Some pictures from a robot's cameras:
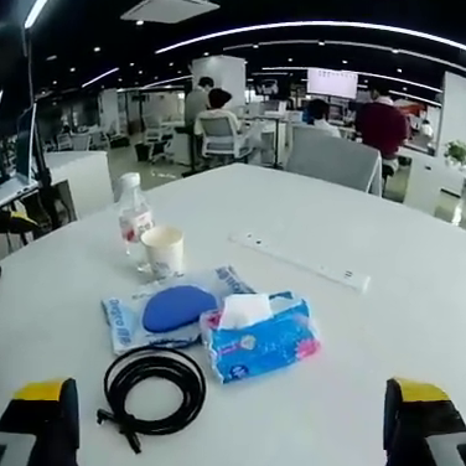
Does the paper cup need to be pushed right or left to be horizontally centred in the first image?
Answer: Right.
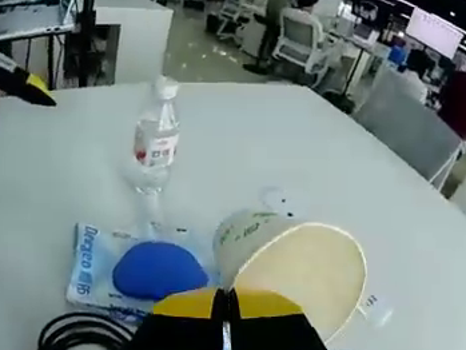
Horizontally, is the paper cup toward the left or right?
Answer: Right.
